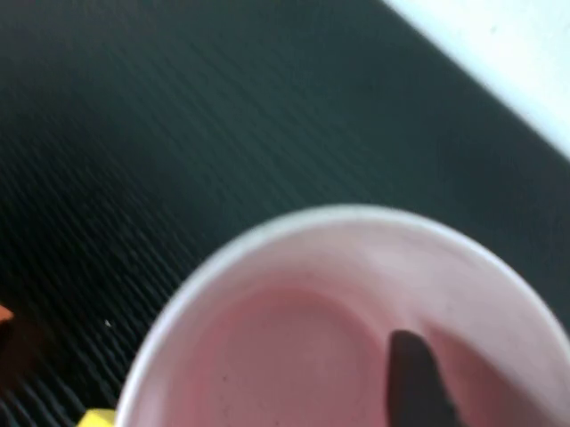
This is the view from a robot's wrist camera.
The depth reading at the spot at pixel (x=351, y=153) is 8.4 inches.
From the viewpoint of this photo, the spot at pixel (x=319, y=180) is 8.1 inches away.
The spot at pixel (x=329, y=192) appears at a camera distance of 8.0 inches.
